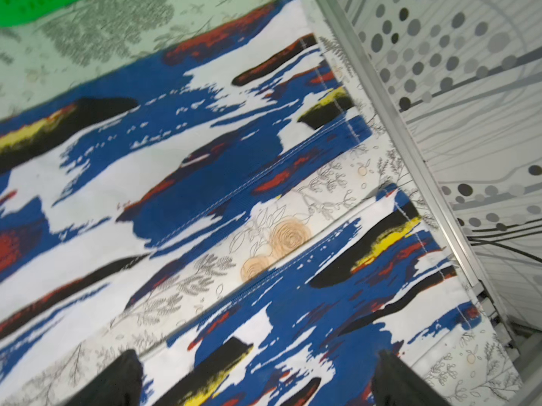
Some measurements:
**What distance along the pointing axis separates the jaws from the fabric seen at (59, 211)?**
12.1 centimeters.

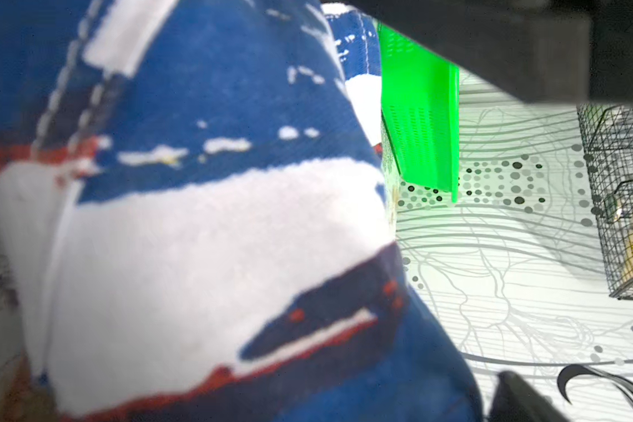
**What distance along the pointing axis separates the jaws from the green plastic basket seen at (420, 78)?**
37.6 centimeters.

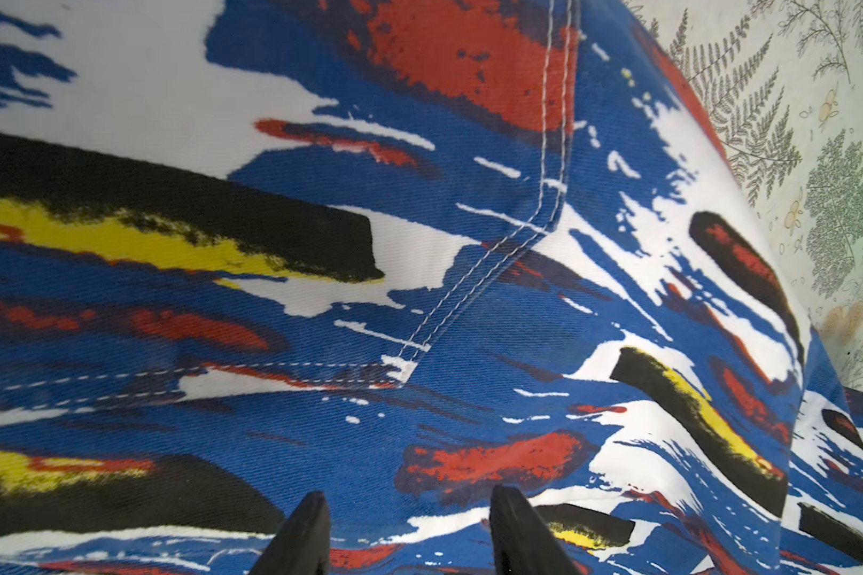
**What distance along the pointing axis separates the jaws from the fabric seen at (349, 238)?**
4.5 centimeters.

